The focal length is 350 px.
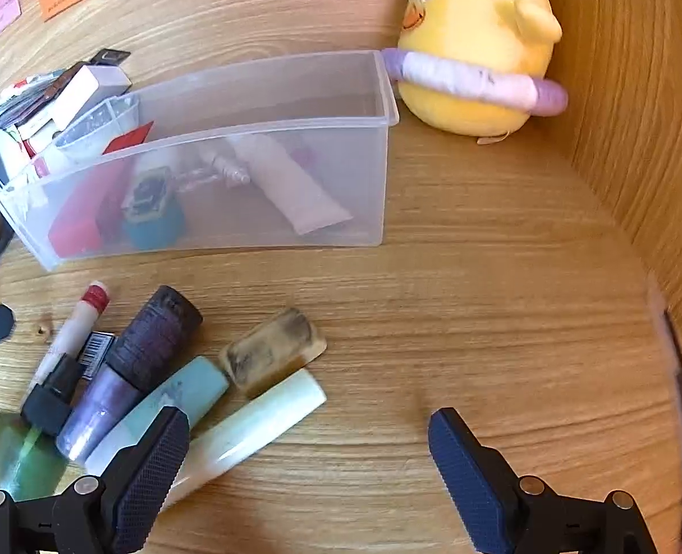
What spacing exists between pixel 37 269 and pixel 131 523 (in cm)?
26.2

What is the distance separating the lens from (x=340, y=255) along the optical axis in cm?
18.5

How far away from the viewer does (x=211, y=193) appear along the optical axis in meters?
0.163

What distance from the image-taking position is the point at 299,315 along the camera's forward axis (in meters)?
0.146

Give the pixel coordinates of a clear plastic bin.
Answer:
[222, 114]

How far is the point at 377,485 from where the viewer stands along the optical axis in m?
0.106

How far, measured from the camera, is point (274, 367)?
0.426 feet

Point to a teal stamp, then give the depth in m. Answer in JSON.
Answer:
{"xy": [153, 211], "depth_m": 0.172}

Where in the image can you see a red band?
(95, 299)

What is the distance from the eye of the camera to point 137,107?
263 millimetres

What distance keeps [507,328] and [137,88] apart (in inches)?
17.20

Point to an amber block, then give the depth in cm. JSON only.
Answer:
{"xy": [274, 351], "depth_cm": 13.4}

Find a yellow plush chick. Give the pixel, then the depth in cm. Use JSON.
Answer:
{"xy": [474, 39], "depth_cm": 18.4}

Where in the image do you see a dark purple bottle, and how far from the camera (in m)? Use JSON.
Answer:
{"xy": [142, 360], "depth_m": 0.123}

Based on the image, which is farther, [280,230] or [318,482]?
[280,230]

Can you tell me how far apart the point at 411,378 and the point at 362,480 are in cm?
4.5

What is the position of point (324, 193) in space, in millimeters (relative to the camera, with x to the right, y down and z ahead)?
(-7, -39, 161)

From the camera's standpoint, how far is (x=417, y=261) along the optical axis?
178mm

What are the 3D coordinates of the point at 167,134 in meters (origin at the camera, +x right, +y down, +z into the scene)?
(-0.158, -0.140, 0.287)

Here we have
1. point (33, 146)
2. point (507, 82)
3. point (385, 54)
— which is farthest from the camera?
point (33, 146)

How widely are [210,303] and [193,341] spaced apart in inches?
0.91

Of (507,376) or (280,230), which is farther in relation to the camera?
(280,230)

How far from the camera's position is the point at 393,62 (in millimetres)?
211
